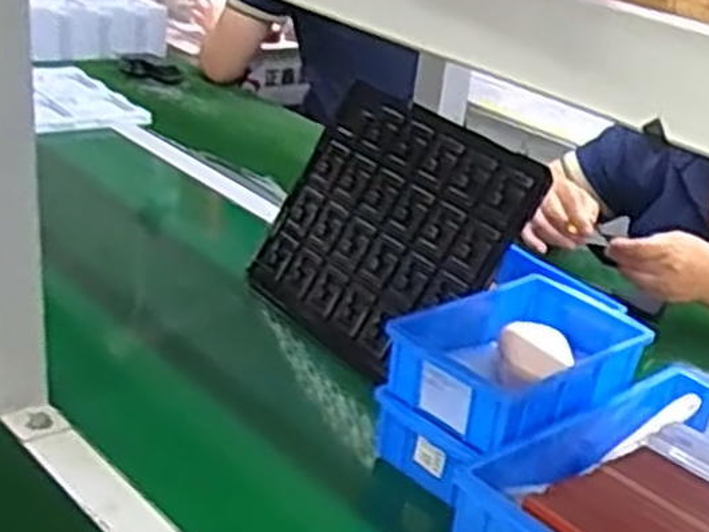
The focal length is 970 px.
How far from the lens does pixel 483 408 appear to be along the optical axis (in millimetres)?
702

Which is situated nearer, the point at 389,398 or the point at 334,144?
the point at 389,398

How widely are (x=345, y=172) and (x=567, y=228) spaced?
257 mm

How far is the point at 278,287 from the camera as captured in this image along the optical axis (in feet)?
3.533

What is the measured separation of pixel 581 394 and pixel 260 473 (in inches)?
11.72

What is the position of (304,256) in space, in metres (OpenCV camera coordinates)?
(-0.052, -0.009, 1.061)

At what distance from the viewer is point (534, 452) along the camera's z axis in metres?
0.726

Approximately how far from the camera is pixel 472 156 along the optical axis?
942 millimetres

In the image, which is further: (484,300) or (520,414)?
(484,300)

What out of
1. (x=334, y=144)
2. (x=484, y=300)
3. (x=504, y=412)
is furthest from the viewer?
(x=334, y=144)

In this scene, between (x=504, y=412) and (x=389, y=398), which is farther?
(x=389, y=398)

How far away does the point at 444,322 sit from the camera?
82.3 centimetres

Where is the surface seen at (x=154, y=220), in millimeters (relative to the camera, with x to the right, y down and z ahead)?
(-557, -122, 2817)

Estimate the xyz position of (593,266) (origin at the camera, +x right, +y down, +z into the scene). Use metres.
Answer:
(0.289, 0.000, 1.163)

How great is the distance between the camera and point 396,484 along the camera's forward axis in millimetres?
805

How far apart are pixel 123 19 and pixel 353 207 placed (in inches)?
42.31

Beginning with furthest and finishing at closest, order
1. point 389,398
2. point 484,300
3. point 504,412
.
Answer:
point 484,300 > point 389,398 > point 504,412

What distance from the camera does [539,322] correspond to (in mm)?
880

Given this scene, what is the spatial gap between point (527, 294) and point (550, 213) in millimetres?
242

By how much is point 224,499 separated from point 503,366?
27.4cm

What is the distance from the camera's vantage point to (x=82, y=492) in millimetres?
728

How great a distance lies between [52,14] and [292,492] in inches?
49.14

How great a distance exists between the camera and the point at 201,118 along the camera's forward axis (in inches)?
62.05
